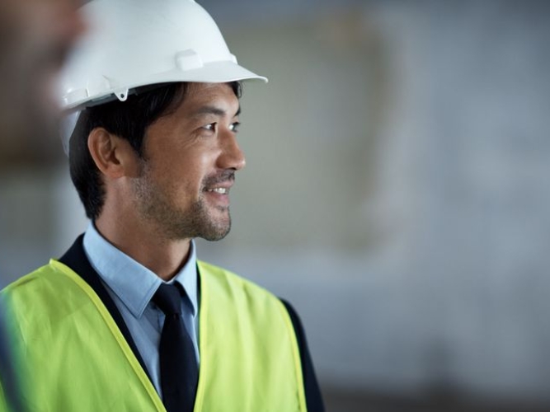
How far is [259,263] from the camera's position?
4.71 meters

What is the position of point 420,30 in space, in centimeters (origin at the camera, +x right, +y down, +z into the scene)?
(87, -105, 422)

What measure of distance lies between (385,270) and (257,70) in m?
1.57

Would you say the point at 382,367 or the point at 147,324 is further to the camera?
the point at 382,367

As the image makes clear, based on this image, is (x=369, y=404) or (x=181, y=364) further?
(x=369, y=404)

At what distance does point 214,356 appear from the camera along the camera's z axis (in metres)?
1.23

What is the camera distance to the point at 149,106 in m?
1.25

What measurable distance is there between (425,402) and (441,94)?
181cm

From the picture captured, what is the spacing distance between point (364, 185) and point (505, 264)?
0.96 meters

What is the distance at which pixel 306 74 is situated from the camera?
4.51 meters

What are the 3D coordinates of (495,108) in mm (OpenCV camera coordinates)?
(1253, -556, 4031)

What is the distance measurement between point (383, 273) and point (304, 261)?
540mm

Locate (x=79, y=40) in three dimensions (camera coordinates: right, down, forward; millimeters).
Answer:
(-136, -115, 490)

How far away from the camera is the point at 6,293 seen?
114 centimetres

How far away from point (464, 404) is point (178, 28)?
339 centimetres

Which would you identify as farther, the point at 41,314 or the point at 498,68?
the point at 498,68

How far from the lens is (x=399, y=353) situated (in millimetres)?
4295

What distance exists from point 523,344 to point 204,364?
10.4 feet

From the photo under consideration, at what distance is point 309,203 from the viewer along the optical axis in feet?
15.0

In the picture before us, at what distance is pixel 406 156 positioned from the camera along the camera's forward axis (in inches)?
168

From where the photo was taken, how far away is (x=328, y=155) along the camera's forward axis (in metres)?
4.50
